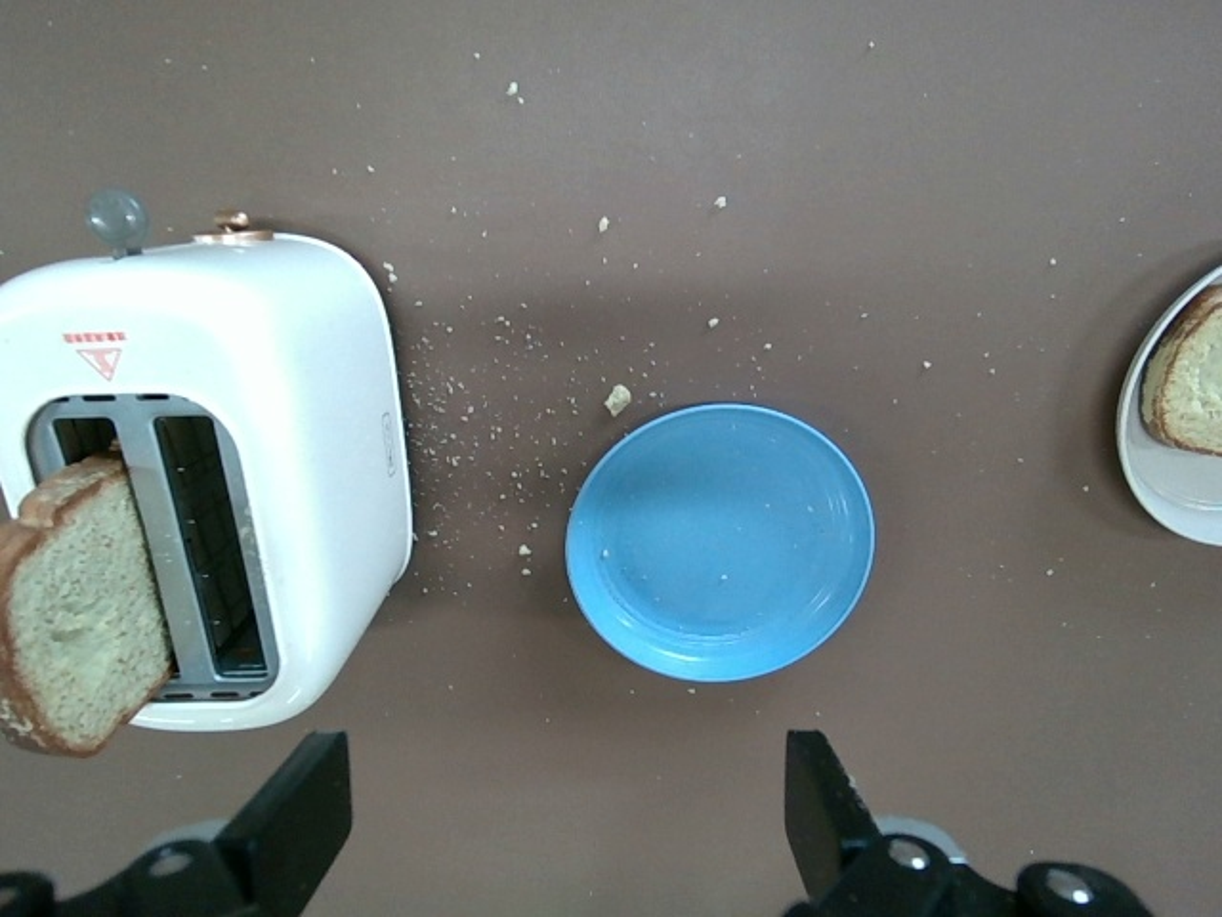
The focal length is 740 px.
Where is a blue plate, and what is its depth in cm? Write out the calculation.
Pixel: (718, 549)
Endpoints: (615, 648), (824, 438)
Apparent span = √((824 - 615)² + (648 - 438)²) = 296 px
Actual span ≈ 19.5 cm
Depth = focal length × actual span / apparent span = 740 × 19.5 / 296 = 48.8 cm
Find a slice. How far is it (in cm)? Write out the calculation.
Pixel: (86, 654)
Endpoints: (85, 459), (85, 755)
Apparent span = 755 - 459 = 296 px
Actual span ≈ 12.0 cm
Depth = focal length × actual span / apparent span = 740 × 12.0 / 296 = 30.0 cm
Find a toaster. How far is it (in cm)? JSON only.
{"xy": [226, 354], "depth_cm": 29.2}
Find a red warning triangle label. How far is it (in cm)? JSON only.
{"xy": [104, 358], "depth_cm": 28.9}
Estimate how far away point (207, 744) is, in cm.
55.4
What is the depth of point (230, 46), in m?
0.393
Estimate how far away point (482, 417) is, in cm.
46.6
